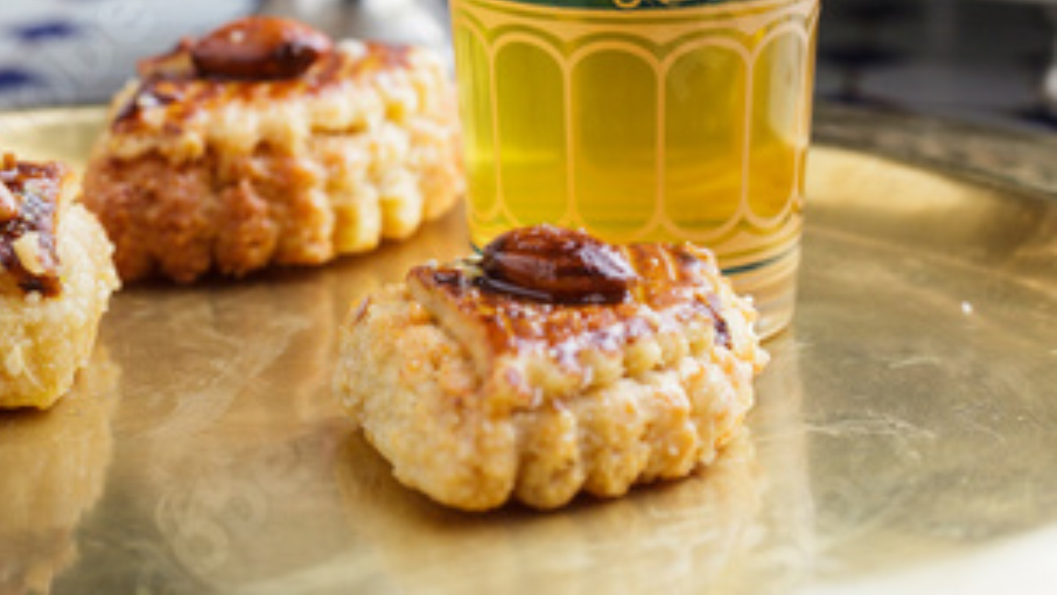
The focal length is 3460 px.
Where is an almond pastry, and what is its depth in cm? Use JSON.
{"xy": [551, 369], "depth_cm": 44.9}
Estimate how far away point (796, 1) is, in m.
0.489
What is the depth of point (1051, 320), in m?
0.503
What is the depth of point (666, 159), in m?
0.491
